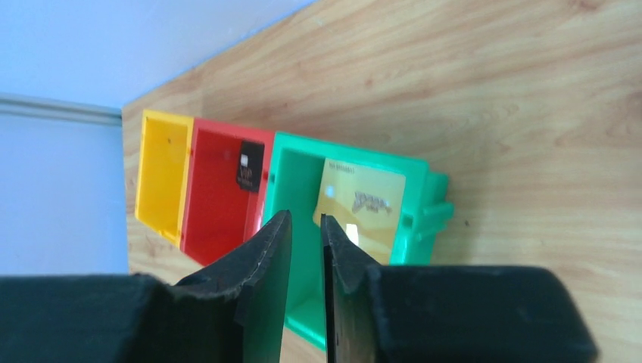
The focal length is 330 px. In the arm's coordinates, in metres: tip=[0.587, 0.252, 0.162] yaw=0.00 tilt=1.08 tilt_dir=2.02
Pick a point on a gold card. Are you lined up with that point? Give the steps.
Gold card: at (362, 189)
Spot straight below the gripper: (425, 207)
Error right in the picture ≈ -0.036 m
Error up in the picture ≈ 0.015 m
Picture right, in the arm's axes = (cos(yaw), sin(yaw)) = (cos(0.00), sin(0.00)) = (1.000, 0.000)
Picture up, in the arm's axes = (-sin(yaw), cos(yaw)) = (0.000, 1.000)
Move = error right × picture right + error up × picture up = -0.036 × (1.000, 0.000) + 0.015 × (0.000, 1.000) = (-0.036, 0.015) m
New position = tip + move = (0.587, 0.252) + (-0.036, 0.015) = (0.551, 0.267) m
Length of the move = √((-0.036)² + 0.015²) = 0.039 m
Lined up (within 0.02 m)? 0.039 ≥ 0.02, so no
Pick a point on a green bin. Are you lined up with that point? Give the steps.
Green bin: at (428, 215)
Spot straight below the gripper: (425, 207)
Error right in the picture ≈ 0.028 m
Error up in the picture ≈ -0.001 m
Picture right, in the arm's axes = (cos(yaw), sin(yaw)) = (cos(0.00), sin(0.00)) = (1.000, 0.000)
Picture up, in the arm's axes = (-sin(yaw), cos(yaw)) = (0.000, 1.000)
Move = error right × picture right + error up × picture up = 0.028 × (1.000, 0.000) + (-0.001) × (0.000, 1.000) = (0.028, -0.001) m
New position = tip + move = (0.587, 0.252) + (0.028, -0.001) = (0.615, 0.251) m
Length of the move = √(0.028² + (-0.001)²) = 0.028 m
Lined up (within 0.02 m)? 0.028 ≥ 0.02, so no
